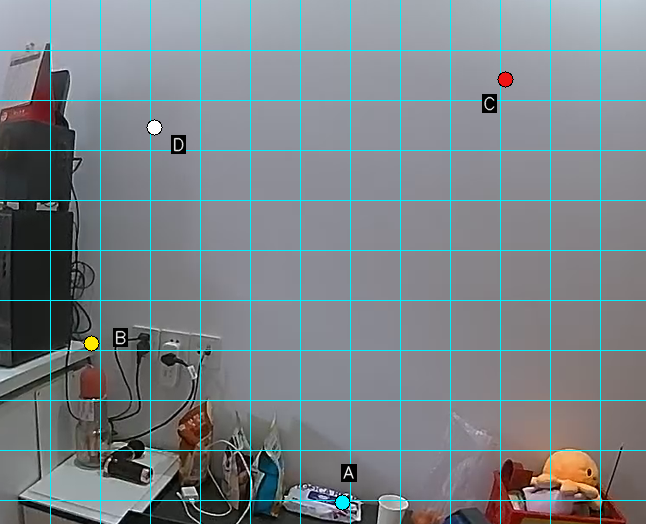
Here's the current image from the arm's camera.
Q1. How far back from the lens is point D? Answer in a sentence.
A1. I'd say 1.3 m.

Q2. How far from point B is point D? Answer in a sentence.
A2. I'd say 0.6 m.

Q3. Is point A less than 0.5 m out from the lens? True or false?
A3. False.

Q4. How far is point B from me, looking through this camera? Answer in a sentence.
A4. It's about 1.4 m away.

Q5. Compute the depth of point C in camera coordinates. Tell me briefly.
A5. 1.2 m.

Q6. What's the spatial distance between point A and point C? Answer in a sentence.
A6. That's roughly 1.1 m.

